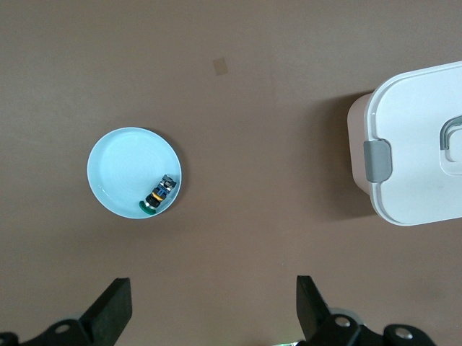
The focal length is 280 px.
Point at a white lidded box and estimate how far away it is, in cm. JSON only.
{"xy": [411, 144], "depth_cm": 41.2}
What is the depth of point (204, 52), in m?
0.524
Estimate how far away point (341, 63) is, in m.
0.534
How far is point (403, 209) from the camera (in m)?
0.432
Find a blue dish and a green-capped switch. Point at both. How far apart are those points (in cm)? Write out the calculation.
Blue dish: at (116, 159), depth ≈ 55.9 cm
Green-capped switch: at (157, 198), depth ≈ 54.2 cm
Difference in the image plane ≈ 11.6 cm
Depth difference = 55.9 - 54.2 = 1.7 cm
Total distance = √(difference in the image plane² + depth difference²) = √(11.6² + 1.7²) = 11.7 cm
